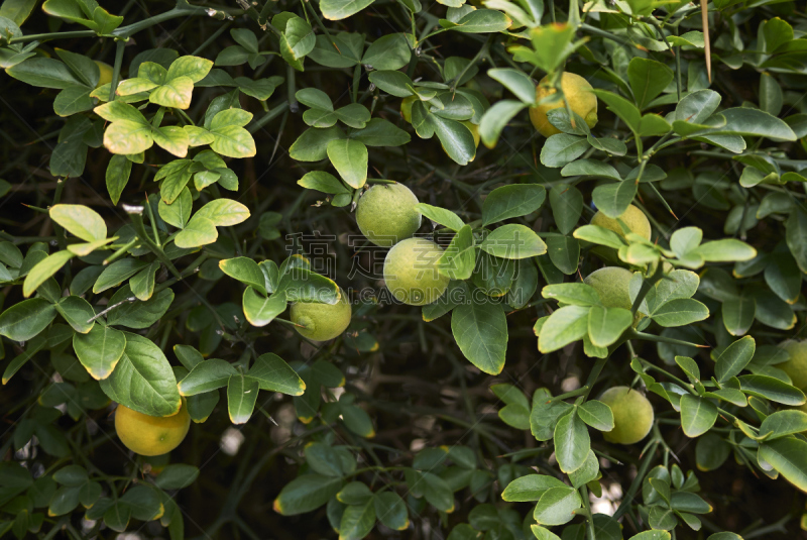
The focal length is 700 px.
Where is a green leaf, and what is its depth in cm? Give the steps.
Location: (143, 380)
Opposite edges: (123, 332), (163, 415)
Span in the image = sqrt((163 - 123)^2 + (415 - 332)^2) = 92 px
Physical span: about 4.7 cm
Distance from the camera = focal length * physical span / span in the image = 700 * 4.7 / 92 = 35.8 cm
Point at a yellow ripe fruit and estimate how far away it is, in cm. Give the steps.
Location: (151, 430)
Opposite edges: (115, 429), (187, 432)
Span in the image = sqrt((187 - 115)^2 + (432 - 429)^2) = 72 px
Physical span: about 4.1 cm
Distance from the camera = focal length * physical span / span in the image = 700 * 4.1 / 72 = 39.9 cm
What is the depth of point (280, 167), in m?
0.48
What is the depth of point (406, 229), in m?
0.40
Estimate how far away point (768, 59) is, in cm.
41.6
